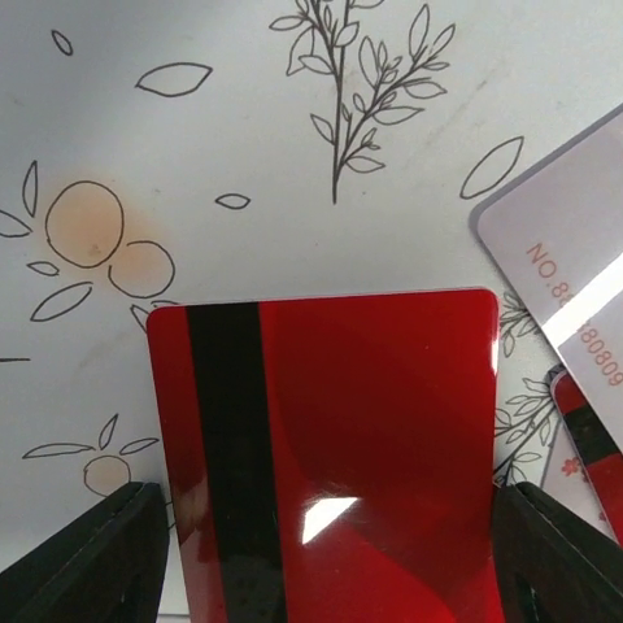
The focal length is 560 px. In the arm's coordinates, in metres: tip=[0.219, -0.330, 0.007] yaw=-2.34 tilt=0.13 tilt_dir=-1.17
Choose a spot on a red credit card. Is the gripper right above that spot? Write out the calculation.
Red credit card: pixel (325, 395)
Going straight down, the gripper lands at: (332, 513)
Error right in the image ≈ -0.001 m
Error up in the image ≈ 0.023 m
Image right, in the arm's axes = (cos(yaw), sin(yaw)) = (cos(-2.34), sin(-2.34)) = (-0.696, -0.718)
Image up, in the arm's axes = (-sin(yaw), cos(yaw)) = (0.718, -0.696)
Move = error right · image right + error up · image up = -0.001 · (-0.696, -0.718) + 0.023 · (0.718, -0.696) = (0.017, -0.015) m
Target = tip + move = (0.219, -0.330) + (0.017, -0.015) = (0.236, -0.345) m
Length of the move = √(0.017² + (-0.015)²) = 0.023 m
Lined up (within 0.02 m)? 0.023 ≥ 0.02, so no
